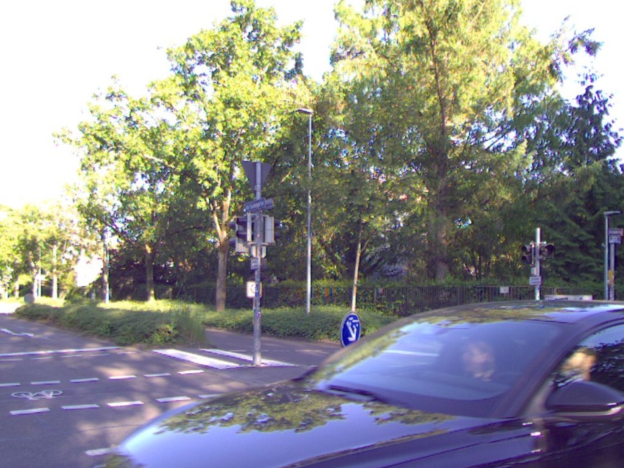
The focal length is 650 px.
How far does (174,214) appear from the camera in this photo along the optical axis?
39816 millimetres

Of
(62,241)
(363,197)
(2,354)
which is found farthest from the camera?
(62,241)

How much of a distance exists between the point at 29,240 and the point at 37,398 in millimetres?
71832

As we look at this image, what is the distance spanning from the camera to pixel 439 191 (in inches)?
1108

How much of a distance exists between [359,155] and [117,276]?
40.0 metres

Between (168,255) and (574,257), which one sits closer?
(574,257)

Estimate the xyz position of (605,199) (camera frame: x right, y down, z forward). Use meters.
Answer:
(13.14, -1.43, 29.97)

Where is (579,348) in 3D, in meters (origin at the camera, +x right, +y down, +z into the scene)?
(1.79, 0.75, 4.40)

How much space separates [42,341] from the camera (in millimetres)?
17894

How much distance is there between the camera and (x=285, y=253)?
47288 millimetres

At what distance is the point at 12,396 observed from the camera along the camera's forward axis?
30.9ft

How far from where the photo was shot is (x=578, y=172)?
2597cm

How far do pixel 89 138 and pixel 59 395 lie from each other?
20904 millimetres

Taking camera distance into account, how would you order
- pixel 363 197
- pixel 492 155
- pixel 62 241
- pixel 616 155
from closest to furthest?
pixel 363 197, pixel 492 155, pixel 616 155, pixel 62 241

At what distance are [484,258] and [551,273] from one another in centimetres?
2440

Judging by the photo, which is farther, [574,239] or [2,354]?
[574,239]

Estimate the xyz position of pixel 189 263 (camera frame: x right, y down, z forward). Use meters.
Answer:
(-9.32, 2.18, 48.30)

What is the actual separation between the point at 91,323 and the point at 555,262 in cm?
1989

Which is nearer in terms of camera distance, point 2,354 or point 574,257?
point 2,354

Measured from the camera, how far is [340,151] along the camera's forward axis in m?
22.2

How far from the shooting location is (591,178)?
29284mm

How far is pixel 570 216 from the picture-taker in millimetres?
32293

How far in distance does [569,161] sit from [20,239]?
68845mm
